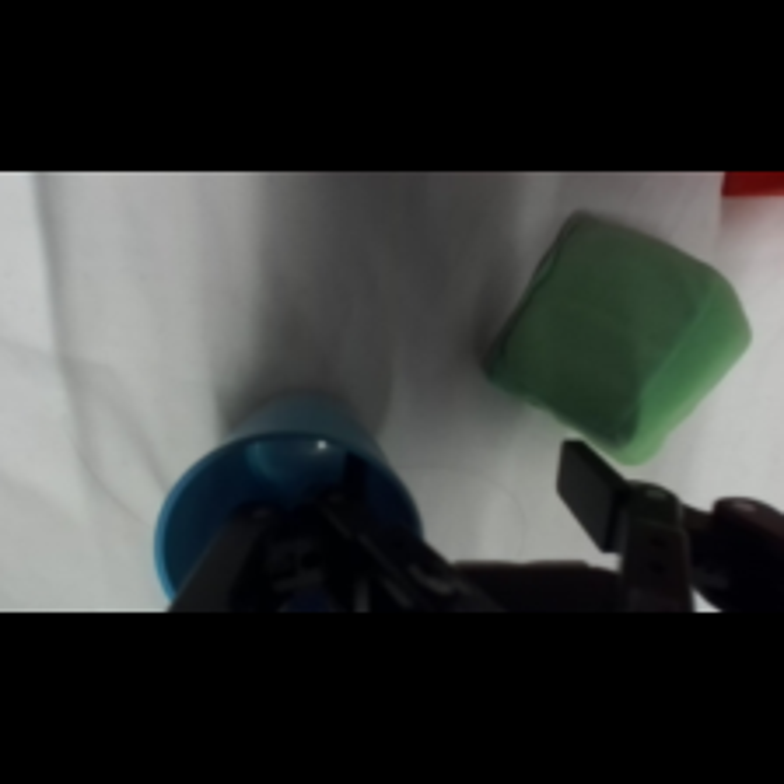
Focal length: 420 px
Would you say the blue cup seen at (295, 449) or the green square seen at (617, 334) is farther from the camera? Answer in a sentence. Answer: The blue cup, it's more distant.
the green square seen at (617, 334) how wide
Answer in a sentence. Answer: That'd be about 3.3 inches.
